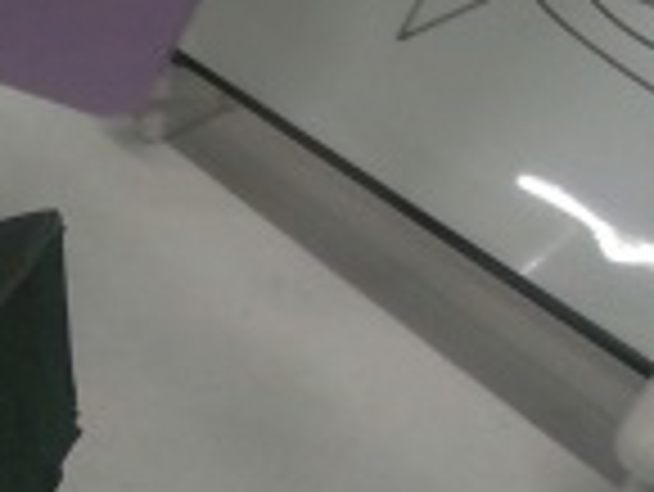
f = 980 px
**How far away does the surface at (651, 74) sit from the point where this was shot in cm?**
18.5 cm.

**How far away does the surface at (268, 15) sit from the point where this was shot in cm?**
24.7 cm.

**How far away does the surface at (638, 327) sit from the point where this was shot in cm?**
18.1 cm.

